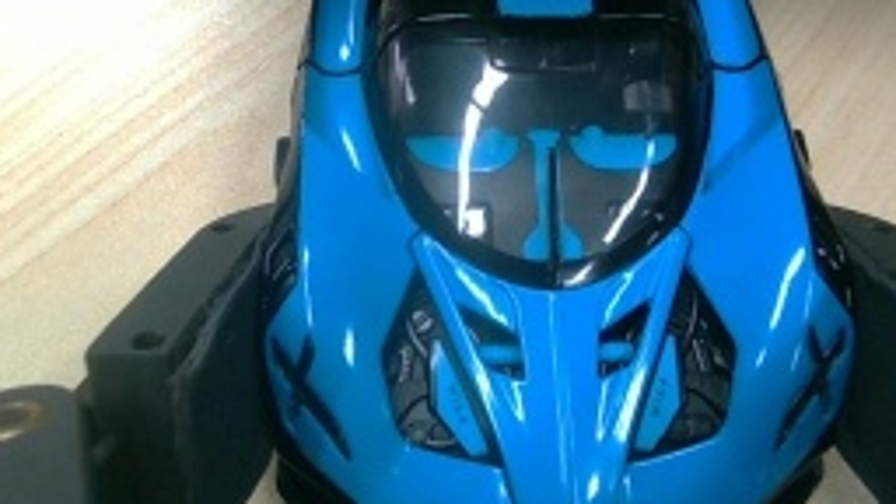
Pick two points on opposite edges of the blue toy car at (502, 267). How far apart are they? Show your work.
Real size: about 5.9 cm
Edges: (266, 324), (818, 192)
Size in pixels = sqrt((818 - 266)^2 + (324 - 192)^2) = 568 px
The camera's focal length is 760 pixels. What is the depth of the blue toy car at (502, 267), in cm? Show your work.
Distance = focal length * real size / size in pixels = 760 * 5.9 / 568 = 7.9 cm
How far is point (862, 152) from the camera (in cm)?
12.4
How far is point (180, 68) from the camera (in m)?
0.13
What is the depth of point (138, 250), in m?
0.11
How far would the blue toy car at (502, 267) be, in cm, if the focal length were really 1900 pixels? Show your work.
Distance = focal length * real size / size in pixels = 1900 * 5.9 / 568 = 19.7 cm
